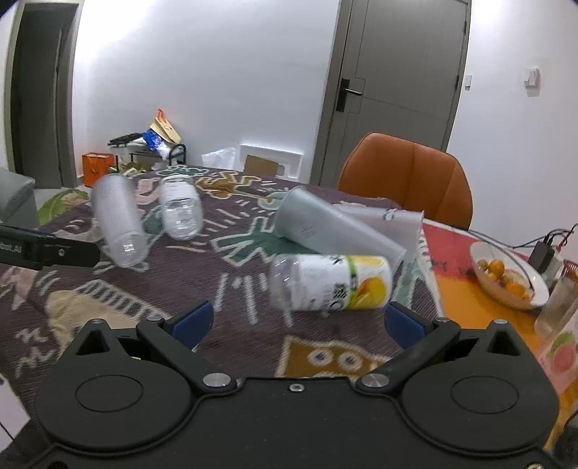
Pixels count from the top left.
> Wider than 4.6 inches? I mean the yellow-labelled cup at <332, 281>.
no
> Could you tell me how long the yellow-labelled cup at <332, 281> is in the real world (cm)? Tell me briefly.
The length of the yellow-labelled cup at <332, 281> is about 13.2 centimetres.
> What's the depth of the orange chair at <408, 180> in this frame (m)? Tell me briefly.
The distance from the camera to the orange chair at <408, 180> is 0.839 metres.
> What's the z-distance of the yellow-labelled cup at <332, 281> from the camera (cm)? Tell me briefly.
The distance from the camera to the yellow-labelled cup at <332, 281> is 26.5 centimetres.
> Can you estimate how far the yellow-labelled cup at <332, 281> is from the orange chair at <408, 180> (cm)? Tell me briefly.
The distance from the orange chair at <408, 180> to the yellow-labelled cup at <332, 281> is 70.8 centimetres.
